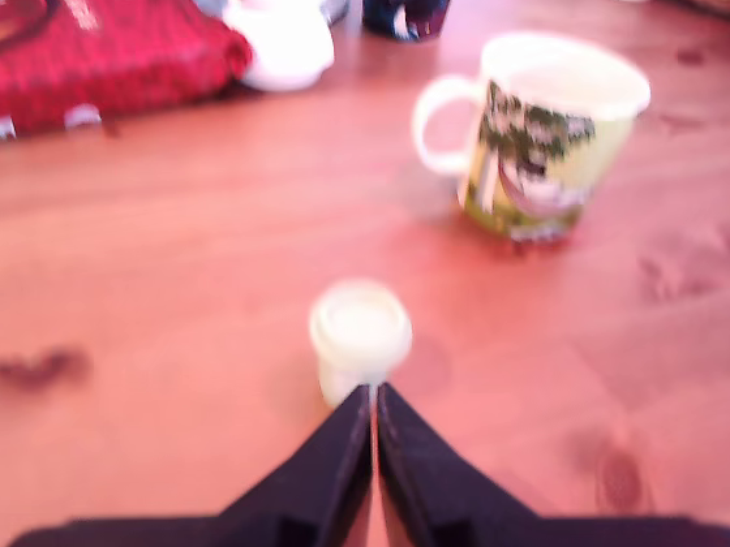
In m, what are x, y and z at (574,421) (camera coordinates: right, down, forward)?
(0.083, 0.059, 0.238)

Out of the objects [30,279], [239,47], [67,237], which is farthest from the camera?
[239,47]

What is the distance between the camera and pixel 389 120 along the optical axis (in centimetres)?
39.3

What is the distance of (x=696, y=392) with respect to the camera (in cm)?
25.6

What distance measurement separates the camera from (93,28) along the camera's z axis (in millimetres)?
337

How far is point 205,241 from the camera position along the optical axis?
0.941 ft

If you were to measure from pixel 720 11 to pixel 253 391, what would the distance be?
25.63 inches

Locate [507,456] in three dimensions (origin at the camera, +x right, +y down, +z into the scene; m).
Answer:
(0.053, 0.069, 0.223)

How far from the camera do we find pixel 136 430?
211 millimetres

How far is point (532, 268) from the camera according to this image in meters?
0.30

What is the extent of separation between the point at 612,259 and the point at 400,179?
12.3 cm

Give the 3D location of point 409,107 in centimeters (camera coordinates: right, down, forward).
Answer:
(3.1, -11.6, 41.0)

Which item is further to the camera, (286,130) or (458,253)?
(286,130)

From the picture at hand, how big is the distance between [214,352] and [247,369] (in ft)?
0.05

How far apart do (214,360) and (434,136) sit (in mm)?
222

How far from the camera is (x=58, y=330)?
9.38 inches

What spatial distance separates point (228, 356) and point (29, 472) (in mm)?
79

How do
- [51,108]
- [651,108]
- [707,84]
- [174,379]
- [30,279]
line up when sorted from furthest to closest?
[707,84] > [651,108] > [51,108] > [30,279] > [174,379]

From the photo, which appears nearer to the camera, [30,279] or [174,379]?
[174,379]

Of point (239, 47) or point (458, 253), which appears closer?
point (458, 253)

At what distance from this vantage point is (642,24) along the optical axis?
1.920 feet

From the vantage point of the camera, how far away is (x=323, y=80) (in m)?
0.42

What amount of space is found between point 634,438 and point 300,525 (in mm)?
212
